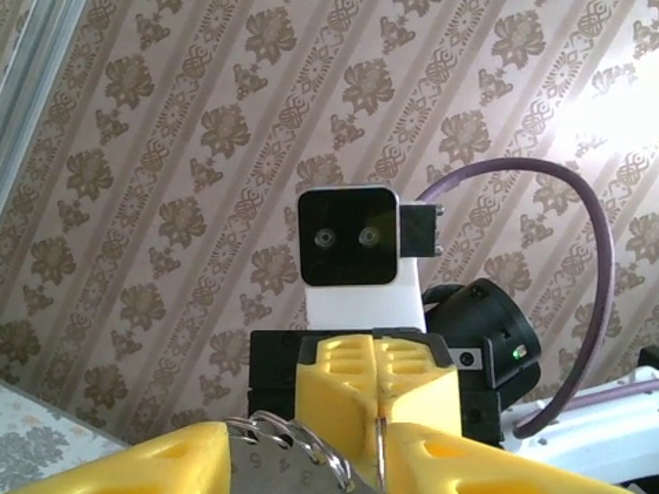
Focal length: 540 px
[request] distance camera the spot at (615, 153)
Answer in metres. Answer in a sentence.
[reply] Judging by eye, the spot at (615, 153) is 0.707 metres from the camera.
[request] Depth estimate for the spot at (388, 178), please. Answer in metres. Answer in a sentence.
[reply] The spot at (388, 178) lies at roughly 0.711 metres from the camera.
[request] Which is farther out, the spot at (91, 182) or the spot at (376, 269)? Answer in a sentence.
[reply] Ranking the spot at (91, 182) and the spot at (376, 269) by depth, the farther comes out as the spot at (91, 182).
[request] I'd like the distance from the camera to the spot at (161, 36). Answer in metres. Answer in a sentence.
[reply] The spot at (161, 36) lies at roughly 0.679 metres from the camera.
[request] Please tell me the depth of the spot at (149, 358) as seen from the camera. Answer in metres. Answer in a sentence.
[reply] The camera is separated from the spot at (149, 358) by 0.750 metres.
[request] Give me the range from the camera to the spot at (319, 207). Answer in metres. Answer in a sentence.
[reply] Looking through the camera, the spot at (319, 207) is about 0.220 metres away.
